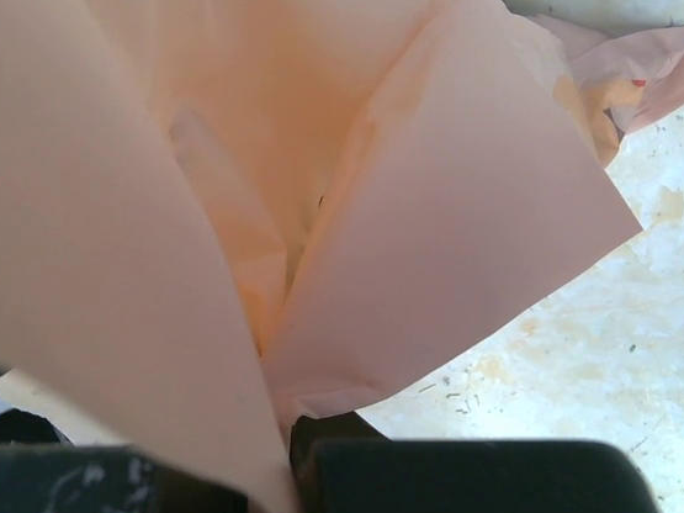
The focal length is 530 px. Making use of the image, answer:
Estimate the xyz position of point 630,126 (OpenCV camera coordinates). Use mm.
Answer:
(139, -63, 274)

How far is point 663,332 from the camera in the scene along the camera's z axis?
336 mm

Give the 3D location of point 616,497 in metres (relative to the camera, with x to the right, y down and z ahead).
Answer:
(0.017, 0.015, 0.034)

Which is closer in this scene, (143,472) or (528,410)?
(143,472)

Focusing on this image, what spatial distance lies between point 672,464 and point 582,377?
0.087 metres

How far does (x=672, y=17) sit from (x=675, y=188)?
0.084 m

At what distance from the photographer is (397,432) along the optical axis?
476 millimetres

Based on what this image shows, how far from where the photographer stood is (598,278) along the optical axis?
334mm

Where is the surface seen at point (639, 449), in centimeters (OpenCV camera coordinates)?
(20.5, 13.4, 38.6)

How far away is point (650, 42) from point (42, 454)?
0.967 ft

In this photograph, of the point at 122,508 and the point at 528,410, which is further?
the point at 528,410

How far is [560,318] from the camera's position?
1.173ft

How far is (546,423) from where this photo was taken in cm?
40.6

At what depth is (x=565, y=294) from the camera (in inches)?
13.72

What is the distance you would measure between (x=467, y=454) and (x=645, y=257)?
326 millimetres

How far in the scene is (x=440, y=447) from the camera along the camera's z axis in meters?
0.034

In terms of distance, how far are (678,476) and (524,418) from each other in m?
0.103

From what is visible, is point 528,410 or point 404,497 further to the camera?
point 528,410

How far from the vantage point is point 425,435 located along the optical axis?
18.29 inches

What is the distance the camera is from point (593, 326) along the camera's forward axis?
0.351 meters
